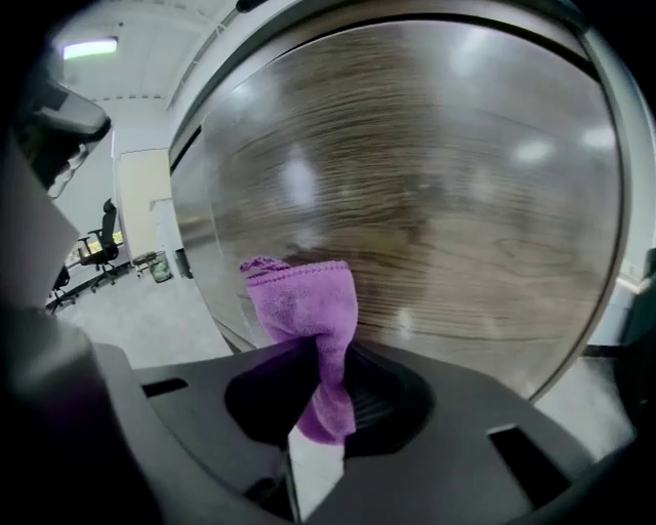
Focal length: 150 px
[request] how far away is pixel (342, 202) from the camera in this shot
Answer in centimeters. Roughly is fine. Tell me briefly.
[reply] Maybe 8 cm.
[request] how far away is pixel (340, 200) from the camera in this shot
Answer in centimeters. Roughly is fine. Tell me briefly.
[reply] Maybe 8 cm.
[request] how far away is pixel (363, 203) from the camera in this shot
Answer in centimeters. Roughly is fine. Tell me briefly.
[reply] Maybe 7 cm.
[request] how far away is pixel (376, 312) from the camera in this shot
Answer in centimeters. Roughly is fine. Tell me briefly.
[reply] Maybe 9 cm.
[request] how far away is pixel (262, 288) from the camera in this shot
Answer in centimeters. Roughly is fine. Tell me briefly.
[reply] Maybe 10 cm.
